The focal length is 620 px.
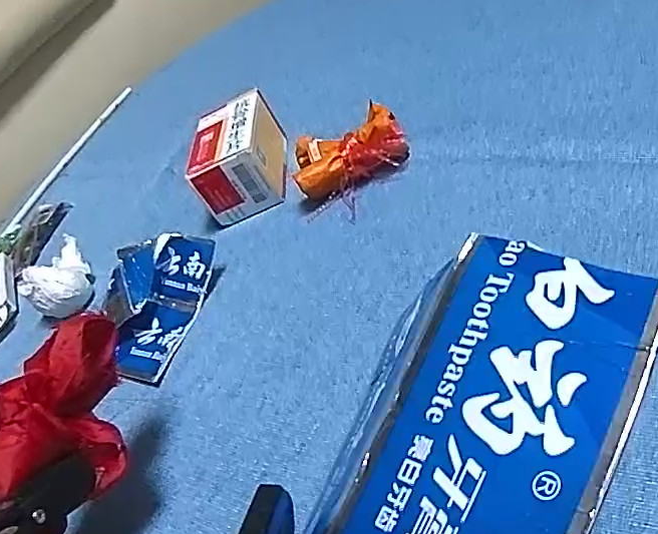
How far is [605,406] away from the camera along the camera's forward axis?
7.9 centimetres

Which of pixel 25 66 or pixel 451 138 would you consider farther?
pixel 25 66

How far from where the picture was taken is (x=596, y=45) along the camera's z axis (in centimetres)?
35.9

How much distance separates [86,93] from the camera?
767mm

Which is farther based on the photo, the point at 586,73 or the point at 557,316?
the point at 586,73

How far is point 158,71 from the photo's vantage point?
2.558ft

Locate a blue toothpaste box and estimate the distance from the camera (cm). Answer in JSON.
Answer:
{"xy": [492, 484], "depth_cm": 7.8}

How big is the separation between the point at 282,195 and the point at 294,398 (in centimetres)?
15.6

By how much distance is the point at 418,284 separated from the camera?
11.05 inches

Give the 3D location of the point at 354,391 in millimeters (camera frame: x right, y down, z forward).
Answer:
(11, 52, 254)

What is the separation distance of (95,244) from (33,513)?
33.8cm

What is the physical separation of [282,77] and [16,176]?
1.324ft

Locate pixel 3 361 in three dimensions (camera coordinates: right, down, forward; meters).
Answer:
(-0.261, 0.068, 0.439)

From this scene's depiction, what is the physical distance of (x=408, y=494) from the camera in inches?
3.16

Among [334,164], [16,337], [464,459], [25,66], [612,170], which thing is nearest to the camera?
[464,459]

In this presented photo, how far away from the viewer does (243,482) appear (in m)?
0.25

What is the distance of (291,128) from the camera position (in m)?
0.46

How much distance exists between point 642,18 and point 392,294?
0.27 m
